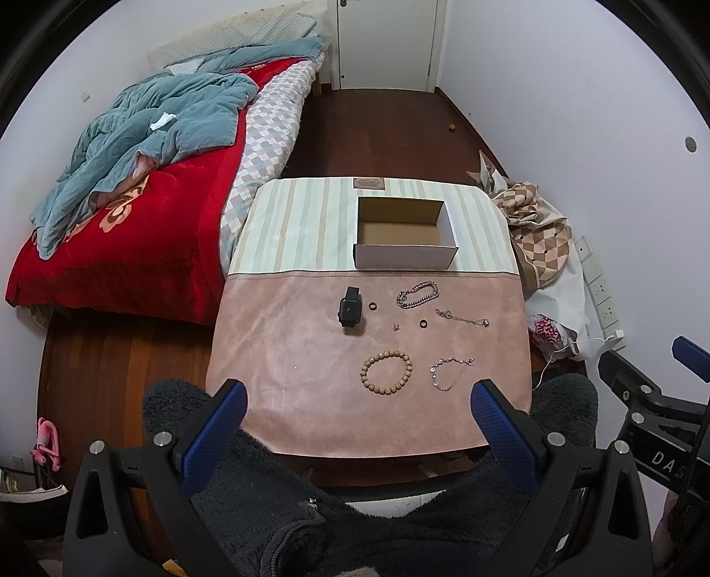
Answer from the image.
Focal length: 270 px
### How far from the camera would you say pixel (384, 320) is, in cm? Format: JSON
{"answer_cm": 46.1}

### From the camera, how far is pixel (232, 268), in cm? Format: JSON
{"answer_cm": 50.7}

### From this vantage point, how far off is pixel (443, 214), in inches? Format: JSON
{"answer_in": 19.6}

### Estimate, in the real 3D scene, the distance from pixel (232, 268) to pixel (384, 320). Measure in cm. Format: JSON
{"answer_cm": 31.9}

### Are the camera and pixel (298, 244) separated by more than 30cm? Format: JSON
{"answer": true}

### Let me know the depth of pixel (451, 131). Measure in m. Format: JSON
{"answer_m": 1.562}

